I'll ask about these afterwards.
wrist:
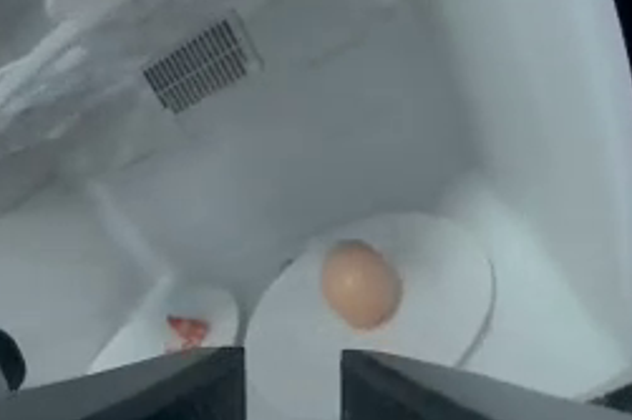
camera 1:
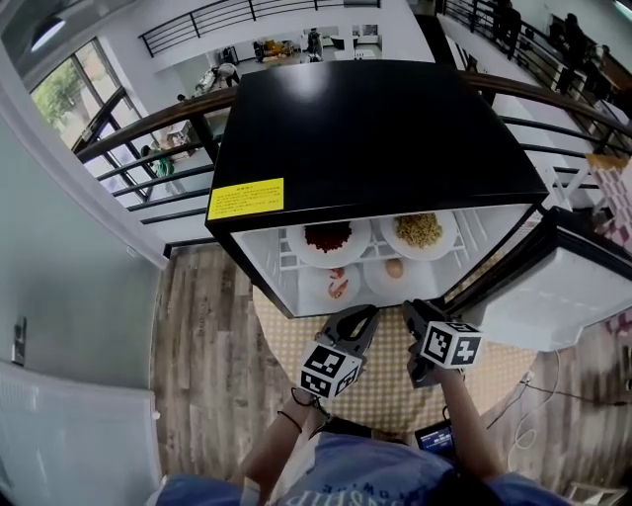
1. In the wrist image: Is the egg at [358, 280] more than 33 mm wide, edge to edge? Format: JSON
{"result": true}
